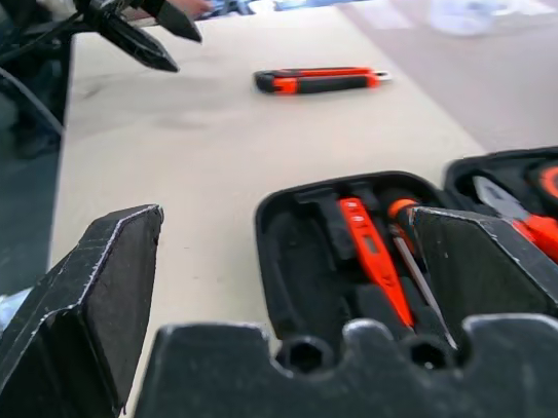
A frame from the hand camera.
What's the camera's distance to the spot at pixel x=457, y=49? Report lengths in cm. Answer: 55 cm
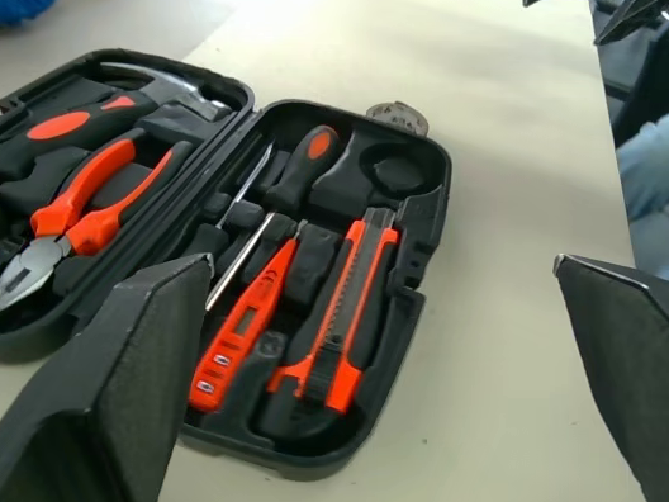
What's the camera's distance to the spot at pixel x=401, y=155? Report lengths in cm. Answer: 35 cm
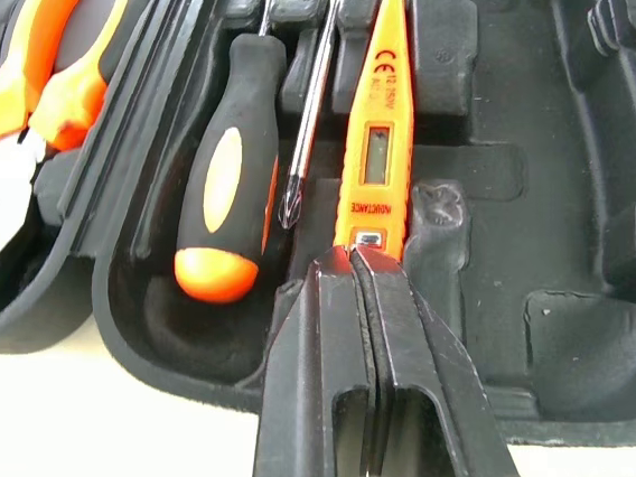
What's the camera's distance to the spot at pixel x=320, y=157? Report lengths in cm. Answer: 13 cm
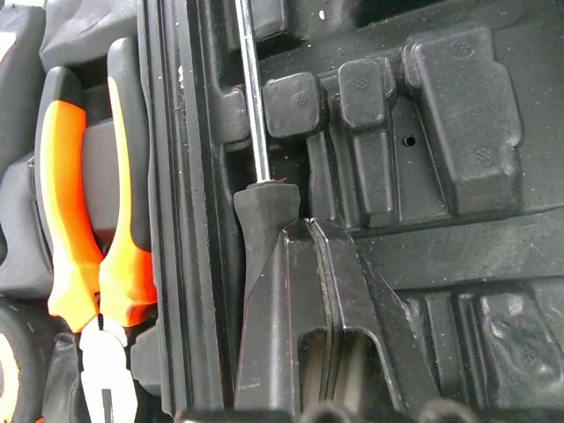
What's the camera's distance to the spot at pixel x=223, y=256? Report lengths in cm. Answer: 11 cm
